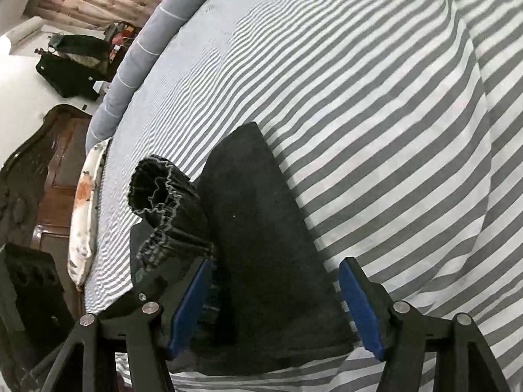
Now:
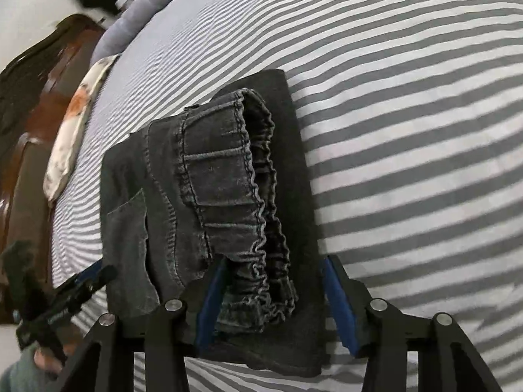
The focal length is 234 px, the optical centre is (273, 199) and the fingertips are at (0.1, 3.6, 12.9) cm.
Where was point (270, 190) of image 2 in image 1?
[267, 218]
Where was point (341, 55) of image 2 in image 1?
[296, 96]
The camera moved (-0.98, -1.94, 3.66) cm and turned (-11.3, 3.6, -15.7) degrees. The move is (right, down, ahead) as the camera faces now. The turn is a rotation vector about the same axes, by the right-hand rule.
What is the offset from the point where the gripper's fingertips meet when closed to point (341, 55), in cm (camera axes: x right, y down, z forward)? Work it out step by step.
Match in image 1: (296, 96)
Lens distortion: too large to triangulate
Estimated depth ≈ 13.7 cm
Right of the camera ≈ 4.7 cm
Down from the camera ≈ -10.1 cm
Offset = (right, down, depth) - fingertips = (4.7, -10.1, 13.7) - (0.1, 3.6, 12.9) = (4.6, -13.7, 0.8) cm
If I closed now, would that point be between the fingertips? no
